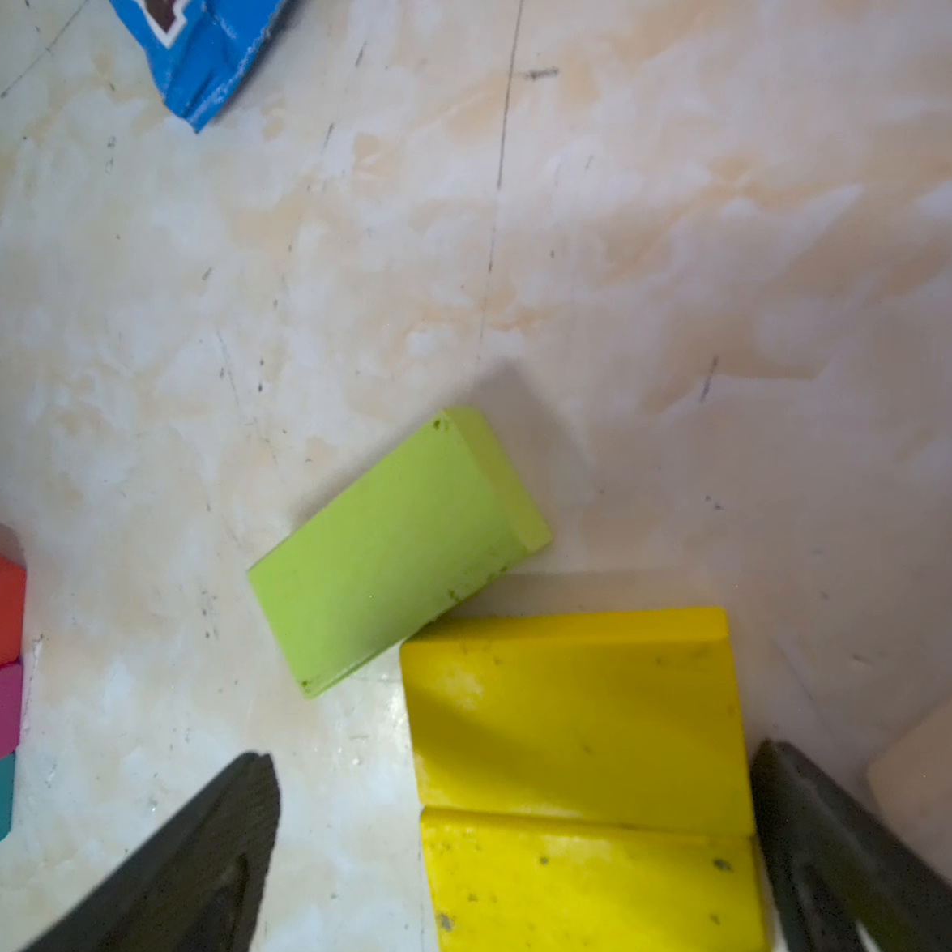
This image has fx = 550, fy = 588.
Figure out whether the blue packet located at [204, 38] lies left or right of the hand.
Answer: left
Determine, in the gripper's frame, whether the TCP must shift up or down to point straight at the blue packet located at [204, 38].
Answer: up
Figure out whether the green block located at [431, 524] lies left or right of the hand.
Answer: left
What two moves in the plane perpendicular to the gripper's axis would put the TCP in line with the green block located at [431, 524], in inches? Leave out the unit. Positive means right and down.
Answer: [-0.6, -1.3]
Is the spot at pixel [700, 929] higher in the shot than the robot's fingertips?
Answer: no
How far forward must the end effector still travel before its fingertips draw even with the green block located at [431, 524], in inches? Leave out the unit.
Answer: 1.0
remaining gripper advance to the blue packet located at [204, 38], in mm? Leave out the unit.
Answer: 85
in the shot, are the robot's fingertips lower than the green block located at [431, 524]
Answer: yes
